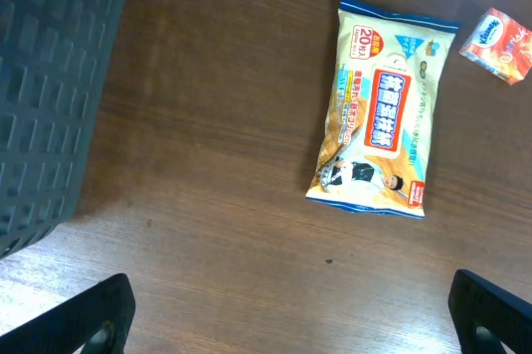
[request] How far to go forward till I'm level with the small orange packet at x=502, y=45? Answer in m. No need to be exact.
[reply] 0.32m
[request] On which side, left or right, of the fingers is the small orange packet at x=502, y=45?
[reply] Right
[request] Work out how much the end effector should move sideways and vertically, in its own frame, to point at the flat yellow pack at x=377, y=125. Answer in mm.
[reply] Right by 90mm / down by 33mm
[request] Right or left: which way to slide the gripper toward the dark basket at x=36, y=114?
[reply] Left
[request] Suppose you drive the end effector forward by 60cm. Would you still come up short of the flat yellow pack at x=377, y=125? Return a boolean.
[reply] False
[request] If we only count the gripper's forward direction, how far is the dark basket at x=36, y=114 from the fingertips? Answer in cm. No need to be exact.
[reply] 18cm
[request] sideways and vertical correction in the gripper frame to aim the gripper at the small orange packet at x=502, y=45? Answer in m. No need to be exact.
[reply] Right by 0.23m / up by 0.05m
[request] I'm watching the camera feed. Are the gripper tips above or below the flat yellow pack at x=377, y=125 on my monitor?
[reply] Below
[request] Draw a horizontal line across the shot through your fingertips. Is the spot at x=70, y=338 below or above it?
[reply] Below
